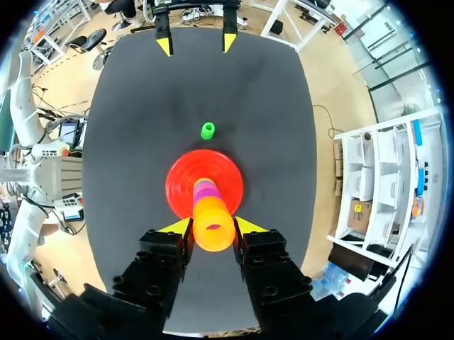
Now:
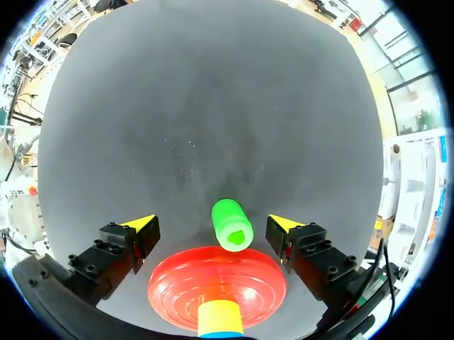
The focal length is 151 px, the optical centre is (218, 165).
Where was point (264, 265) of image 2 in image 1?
[226, 157]
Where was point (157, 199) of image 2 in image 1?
[180, 128]
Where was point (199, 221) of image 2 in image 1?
[197, 137]
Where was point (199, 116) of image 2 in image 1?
[198, 98]
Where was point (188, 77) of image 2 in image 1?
[193, 83]
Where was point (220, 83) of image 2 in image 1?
[207, 85]
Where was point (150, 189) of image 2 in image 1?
[177, 125]
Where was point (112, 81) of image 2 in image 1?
[156, 81]
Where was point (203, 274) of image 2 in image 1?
[198, 158]
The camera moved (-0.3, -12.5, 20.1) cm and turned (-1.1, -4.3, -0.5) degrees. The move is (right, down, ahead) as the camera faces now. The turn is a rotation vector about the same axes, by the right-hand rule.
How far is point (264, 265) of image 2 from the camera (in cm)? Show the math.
Same point in image 1: (226, 157)
Lens distortion: too large to triangulate
Depth: about 12.1 cm
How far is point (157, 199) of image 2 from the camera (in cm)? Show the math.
Same point in image 1: (180, 128)
Lens distortion: too large to triangulate
Depth: about 13.4 cm
